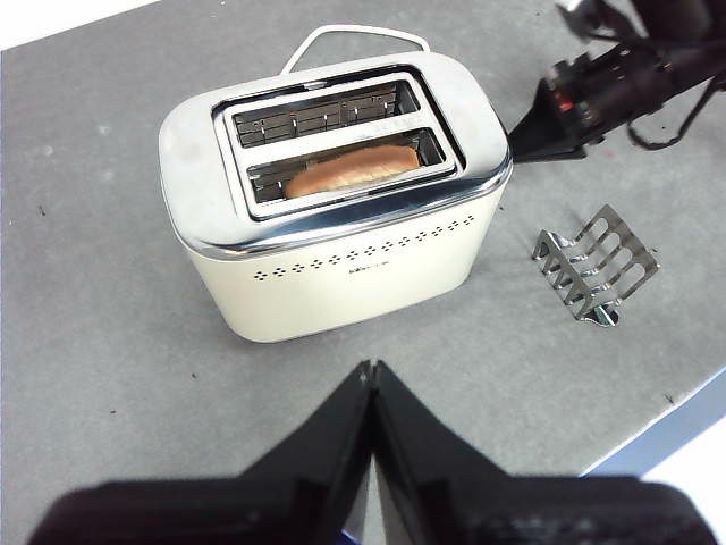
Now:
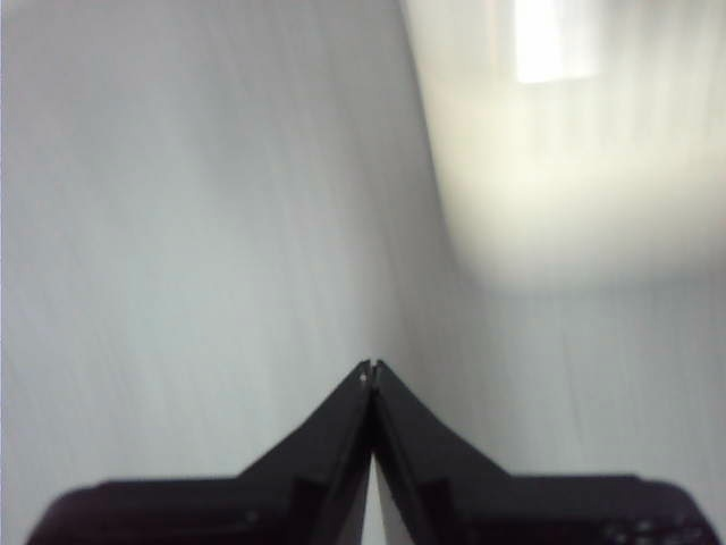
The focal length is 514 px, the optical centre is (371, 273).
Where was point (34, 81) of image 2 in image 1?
out of view
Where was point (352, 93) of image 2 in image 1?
[144, 236]
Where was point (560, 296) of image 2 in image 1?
[310, 375]
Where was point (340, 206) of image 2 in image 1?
[143, 328]
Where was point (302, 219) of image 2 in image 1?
[110, 343]
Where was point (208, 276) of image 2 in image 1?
[27, 403]
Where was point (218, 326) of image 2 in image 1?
[42, 445]
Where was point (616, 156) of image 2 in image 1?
[316, 294]
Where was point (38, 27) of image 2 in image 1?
out of view
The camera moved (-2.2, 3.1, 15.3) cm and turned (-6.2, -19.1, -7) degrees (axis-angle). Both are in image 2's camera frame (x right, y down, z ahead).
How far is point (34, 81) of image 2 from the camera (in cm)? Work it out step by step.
In image 1: out of view, so can't triangulate
Estimated depth ~ 52.4 cm
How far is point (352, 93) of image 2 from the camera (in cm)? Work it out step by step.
In image 1: (144, 236)
Lens distortion: small
With the camera's turn undone = (144, 236) rotated by (6.2, 19.1, 7) degrees = (335, 169)
Disparity in y = 169 - 93 = 76 px
Pixels from centre = 169 - 273 = -104 px
Depth = (focal length * move down - pixels from centre * move ahead) / disparity = (514 * 3.1 - (-104) * 15.3) / 76 = (1593.4 - (-1591.2)) / 76 = 3184.6 / 76 = 41.9 cm
